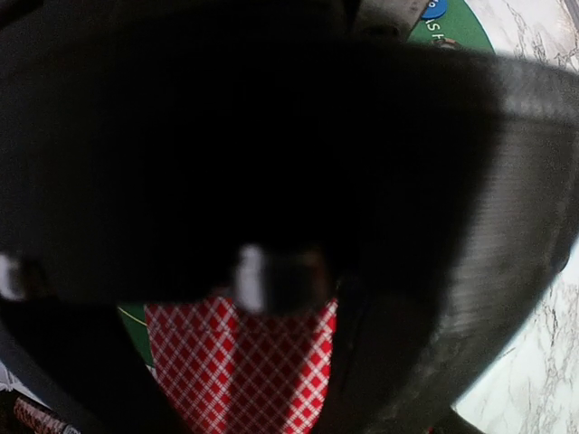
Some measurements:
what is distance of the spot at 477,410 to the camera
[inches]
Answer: 6.8 inches.
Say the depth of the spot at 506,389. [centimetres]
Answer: 17.0 centimetres.
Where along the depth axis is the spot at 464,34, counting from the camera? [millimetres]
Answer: 196 millimetres.
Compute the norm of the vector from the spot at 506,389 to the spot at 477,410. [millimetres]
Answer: 27 millimetres.
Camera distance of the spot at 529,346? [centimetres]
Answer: 17.0 centimetres.
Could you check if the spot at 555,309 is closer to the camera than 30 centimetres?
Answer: Yes.
